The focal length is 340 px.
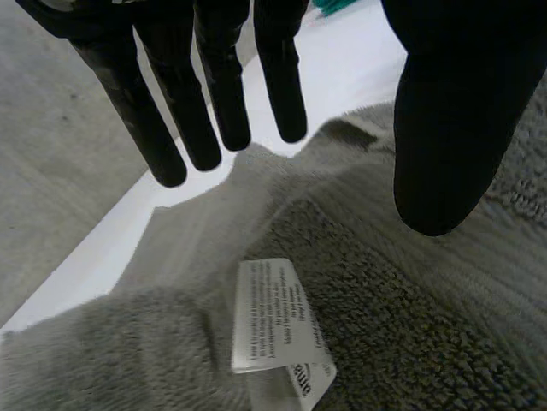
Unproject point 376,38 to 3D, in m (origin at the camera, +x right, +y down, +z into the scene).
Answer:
(0.116, -0.193, 0.379)

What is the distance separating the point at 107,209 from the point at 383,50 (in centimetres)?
50.0

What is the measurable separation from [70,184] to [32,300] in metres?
0.187

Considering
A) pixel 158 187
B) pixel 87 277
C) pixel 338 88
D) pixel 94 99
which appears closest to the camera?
pixel 338 88

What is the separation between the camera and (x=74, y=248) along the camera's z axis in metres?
0.550

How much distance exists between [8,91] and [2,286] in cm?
28.9

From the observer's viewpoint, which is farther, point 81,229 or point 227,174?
point 81,229

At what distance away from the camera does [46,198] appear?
527mm

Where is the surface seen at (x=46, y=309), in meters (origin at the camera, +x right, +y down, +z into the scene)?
(-0.285, 0.126, 0.416)

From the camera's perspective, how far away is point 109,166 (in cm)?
59.0

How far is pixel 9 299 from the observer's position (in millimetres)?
495

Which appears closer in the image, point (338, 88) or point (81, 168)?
point (338, 88)

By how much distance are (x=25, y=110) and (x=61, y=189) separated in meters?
0.128

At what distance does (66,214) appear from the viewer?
0.545 meters

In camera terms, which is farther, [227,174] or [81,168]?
[81,168]

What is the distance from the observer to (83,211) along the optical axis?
0.562 m

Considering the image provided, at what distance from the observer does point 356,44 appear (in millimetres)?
404

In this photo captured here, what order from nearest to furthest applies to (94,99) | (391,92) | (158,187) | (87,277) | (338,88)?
(391,92) → (338,88) → (87,277) → (158,187) → (94,99)

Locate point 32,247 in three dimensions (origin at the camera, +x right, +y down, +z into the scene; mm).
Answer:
(-374, 60, 514)

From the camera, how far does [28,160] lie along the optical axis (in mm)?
511

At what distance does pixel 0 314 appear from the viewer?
19.22 inches

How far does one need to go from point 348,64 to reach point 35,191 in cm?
49.4

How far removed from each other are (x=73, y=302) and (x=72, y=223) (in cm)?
22.1
